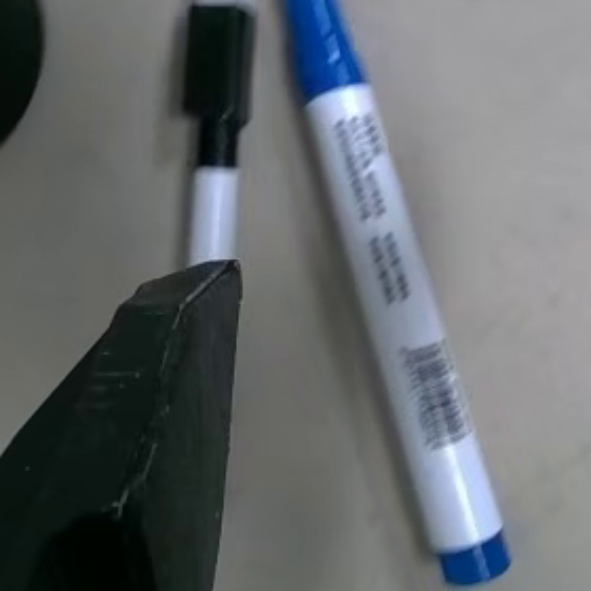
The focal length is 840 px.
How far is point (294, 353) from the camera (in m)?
0.173
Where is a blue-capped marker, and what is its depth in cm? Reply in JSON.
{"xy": [380, 243], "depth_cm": 16.5}
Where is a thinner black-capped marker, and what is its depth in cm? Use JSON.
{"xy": [216, 115], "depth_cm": 16.9}
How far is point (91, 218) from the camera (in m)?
0.180
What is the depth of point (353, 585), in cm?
16.8
